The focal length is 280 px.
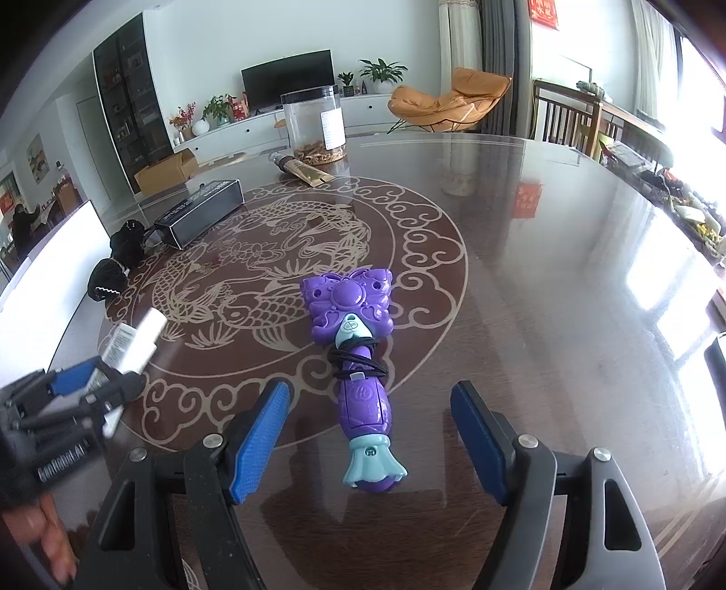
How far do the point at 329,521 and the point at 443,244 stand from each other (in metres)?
0.199

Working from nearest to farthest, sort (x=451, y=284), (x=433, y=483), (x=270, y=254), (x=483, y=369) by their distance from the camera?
(x=433, y=483) < (x=483, y=369) < (x=451, y=284) < (x=270, y=254)

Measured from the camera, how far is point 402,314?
0.548ft

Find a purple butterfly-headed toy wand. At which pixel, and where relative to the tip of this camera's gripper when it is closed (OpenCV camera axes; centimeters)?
(357, 358), offset (-0.5, -1.6, -0.4)

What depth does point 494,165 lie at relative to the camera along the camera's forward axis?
0.331 meters

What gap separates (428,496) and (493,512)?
32 mm

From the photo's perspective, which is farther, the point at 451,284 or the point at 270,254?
the point at 270,254

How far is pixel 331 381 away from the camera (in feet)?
0.466

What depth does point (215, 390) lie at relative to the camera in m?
0.142

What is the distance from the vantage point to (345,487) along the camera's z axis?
4.16 inches

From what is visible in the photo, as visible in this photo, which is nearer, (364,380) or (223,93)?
(364,380)

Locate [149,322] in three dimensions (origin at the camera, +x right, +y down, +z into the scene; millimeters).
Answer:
(-146, 7, 147)

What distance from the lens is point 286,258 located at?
216 mm

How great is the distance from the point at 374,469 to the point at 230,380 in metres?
0.099

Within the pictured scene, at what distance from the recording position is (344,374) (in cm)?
12.1

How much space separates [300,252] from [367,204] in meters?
0.091

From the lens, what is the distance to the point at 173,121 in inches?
72.60

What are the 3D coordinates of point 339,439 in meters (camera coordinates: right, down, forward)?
(-0.013, 0.059, 0.121)
